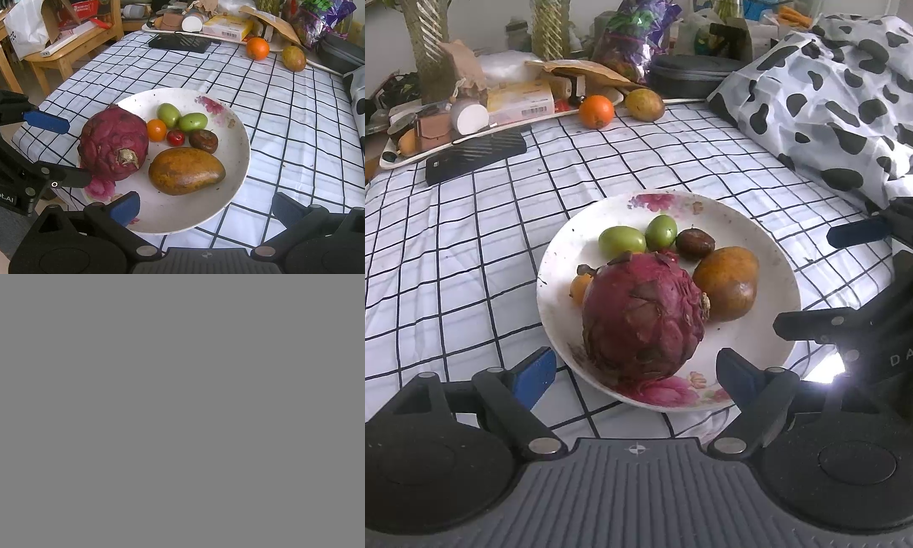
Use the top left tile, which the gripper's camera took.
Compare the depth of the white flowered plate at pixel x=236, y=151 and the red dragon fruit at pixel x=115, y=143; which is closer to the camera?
The nearer one is the red dragon fruit.
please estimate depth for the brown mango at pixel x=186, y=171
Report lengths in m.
Around 0.189 m.
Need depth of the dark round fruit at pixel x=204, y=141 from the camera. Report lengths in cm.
Depth: 23.2 cm.
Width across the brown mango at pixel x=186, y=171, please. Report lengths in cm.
4.7 cm wide.
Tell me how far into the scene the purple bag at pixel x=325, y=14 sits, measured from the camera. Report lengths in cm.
The depth is 36.0 cm.
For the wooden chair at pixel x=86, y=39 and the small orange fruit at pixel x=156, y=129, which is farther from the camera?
The wooden chair, it's more distant.
